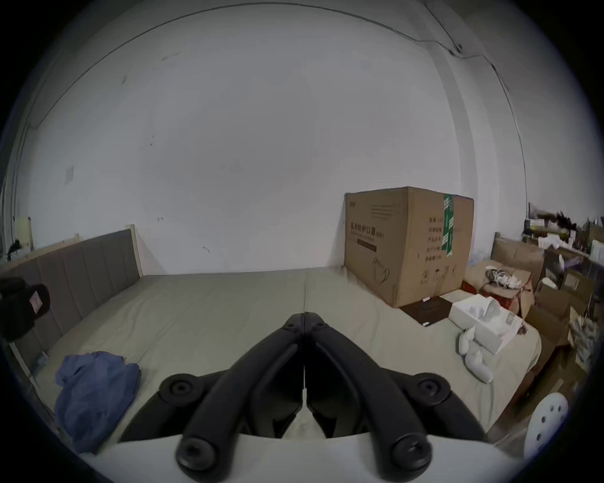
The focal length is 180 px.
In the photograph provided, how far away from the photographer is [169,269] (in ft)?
3.358

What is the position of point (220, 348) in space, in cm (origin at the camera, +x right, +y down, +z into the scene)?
(-25.0, 32.8, 45.2)

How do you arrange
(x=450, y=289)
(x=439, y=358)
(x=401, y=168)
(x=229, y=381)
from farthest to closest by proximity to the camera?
1. (x=401, y=168)
2. (x=450, y=289)
3. (x=439, y=358)
4. (x=229, y=381)

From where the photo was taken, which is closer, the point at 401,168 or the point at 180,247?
the point at 180,247

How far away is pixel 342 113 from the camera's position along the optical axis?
3.303ft

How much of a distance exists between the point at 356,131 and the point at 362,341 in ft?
4.023

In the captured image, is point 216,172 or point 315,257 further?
point 315,257

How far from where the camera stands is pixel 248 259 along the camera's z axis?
3.668ft

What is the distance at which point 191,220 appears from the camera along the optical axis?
100.5 centimetres

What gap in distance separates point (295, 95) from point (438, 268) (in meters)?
1.320

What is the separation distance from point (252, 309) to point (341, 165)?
1001 mm

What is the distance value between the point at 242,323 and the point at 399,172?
4.506ft

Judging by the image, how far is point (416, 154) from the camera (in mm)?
1132

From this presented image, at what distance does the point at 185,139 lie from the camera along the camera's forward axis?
88.8cm

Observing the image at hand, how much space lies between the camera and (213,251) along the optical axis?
1067 millimetres

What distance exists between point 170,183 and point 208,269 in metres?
0.640

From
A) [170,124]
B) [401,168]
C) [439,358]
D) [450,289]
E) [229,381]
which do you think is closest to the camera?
[229,381]

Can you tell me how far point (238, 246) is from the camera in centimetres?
109.3

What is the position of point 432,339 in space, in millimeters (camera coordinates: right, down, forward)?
(438, 327, 436)

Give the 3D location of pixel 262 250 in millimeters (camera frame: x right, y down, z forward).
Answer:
(-254, 53, 1125)

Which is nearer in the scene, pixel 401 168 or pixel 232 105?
pixel 232 105

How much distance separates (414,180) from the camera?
117.3 centimetres

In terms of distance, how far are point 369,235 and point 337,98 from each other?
3.203ft
